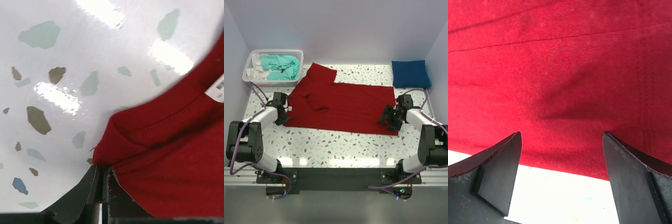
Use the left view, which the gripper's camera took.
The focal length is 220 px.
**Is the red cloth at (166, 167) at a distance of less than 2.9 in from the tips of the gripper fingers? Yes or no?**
Yes.

